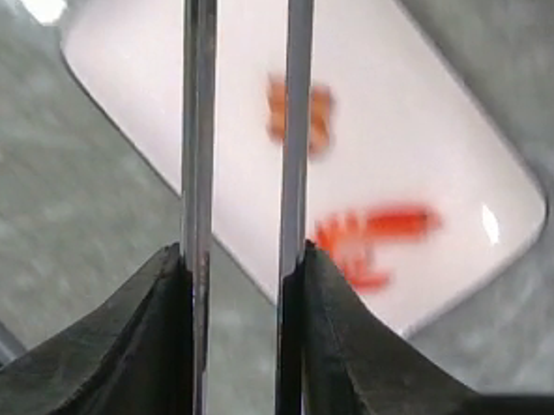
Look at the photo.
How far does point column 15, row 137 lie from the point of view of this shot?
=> about 16.6 inches
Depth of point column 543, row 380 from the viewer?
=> about 18.1 inches
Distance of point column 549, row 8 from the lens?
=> about 15.5 inches
